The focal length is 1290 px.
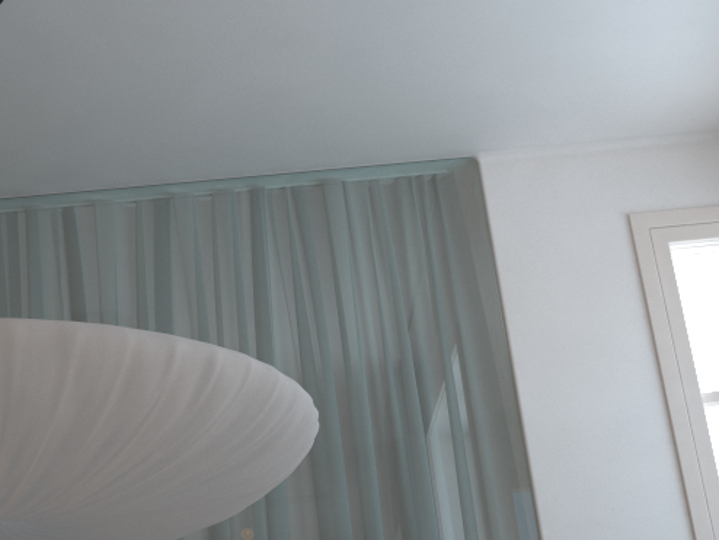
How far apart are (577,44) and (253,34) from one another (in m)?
0.92

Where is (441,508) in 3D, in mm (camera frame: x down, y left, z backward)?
(703, -242, -3759)

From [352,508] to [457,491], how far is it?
1.03ft

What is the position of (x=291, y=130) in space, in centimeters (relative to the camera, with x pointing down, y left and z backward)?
(-42, 20, -391)

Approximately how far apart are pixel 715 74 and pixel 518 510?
4.71ft

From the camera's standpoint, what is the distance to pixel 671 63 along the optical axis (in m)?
3.81

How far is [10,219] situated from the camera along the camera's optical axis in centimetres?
407

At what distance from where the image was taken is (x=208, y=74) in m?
3.58

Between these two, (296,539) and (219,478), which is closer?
(219,478)

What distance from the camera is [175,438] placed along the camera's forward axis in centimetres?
224

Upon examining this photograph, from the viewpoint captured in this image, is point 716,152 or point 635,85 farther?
point 716,152

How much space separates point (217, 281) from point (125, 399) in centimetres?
191

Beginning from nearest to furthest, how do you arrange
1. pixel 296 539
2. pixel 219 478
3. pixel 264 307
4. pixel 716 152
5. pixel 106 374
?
pixel 106 374 < pixel 219 478 < pixel 296 539 < pixel 264 307 < pixel 716 152

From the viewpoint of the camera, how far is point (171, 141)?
12.8 ft

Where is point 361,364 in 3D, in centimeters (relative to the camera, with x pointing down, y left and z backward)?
(29, -1, -393)

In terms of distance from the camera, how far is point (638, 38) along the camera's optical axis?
12.0ft

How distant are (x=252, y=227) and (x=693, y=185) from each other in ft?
4.72

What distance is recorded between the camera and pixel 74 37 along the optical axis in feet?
10.9

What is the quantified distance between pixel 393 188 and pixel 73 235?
1.02 metres

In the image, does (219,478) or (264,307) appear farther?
(264,307)

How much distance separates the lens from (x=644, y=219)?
414cm

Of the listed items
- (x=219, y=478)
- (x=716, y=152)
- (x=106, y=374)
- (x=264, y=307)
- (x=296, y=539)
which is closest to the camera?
(x=106, y=374)

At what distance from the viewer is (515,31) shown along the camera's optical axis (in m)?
3.55
